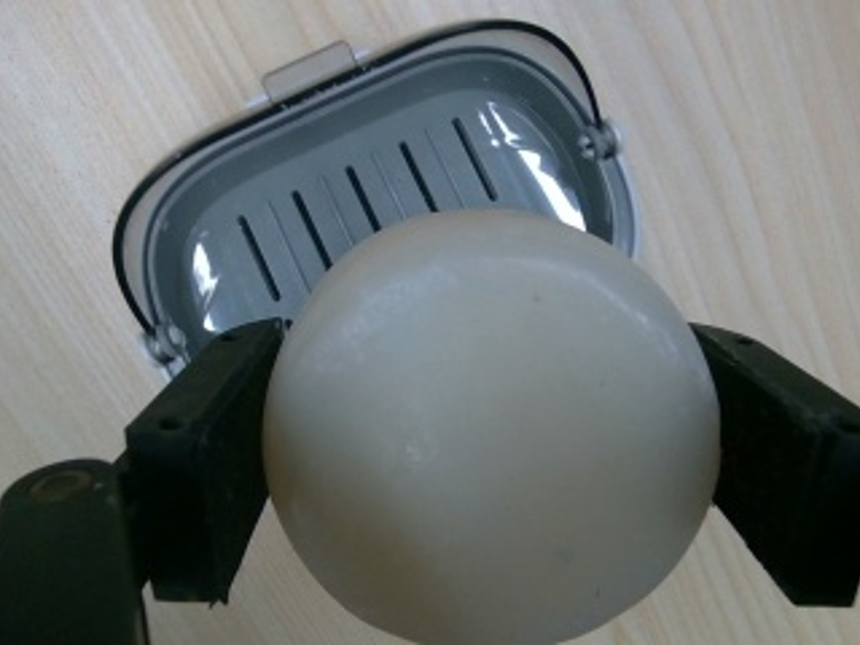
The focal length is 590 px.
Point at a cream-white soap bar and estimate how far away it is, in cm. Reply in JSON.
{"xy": [490, 417], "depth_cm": 7.5}
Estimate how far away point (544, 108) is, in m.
0.18
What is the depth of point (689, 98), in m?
0.20
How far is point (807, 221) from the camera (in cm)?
21.2
